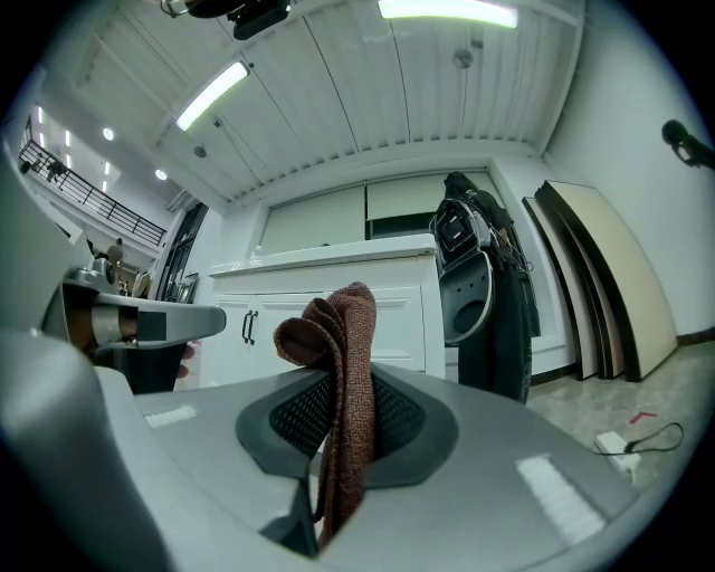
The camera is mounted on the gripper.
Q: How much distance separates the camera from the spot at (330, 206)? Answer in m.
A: 2.28 m
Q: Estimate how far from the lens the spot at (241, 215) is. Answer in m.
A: 2.64 m
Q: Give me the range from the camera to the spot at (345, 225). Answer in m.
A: 2.09 m
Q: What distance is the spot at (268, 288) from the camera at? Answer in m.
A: 0.59 m
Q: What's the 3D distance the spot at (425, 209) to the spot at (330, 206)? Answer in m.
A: 1.29 m
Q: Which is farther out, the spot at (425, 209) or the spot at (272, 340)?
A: the spot at (425, 209)
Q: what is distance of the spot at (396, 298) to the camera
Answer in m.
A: 0.45 m
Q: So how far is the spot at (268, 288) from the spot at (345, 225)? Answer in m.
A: 1.69 m
